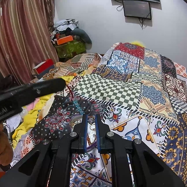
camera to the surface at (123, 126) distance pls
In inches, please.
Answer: About 8.6 in
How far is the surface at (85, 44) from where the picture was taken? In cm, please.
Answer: About 162.9 cm
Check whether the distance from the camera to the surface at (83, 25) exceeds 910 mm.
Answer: Yep
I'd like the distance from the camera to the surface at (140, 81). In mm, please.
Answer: About 373 mm
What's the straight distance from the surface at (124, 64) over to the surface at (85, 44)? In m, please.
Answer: About 1.398 m
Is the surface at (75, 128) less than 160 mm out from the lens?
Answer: Yep
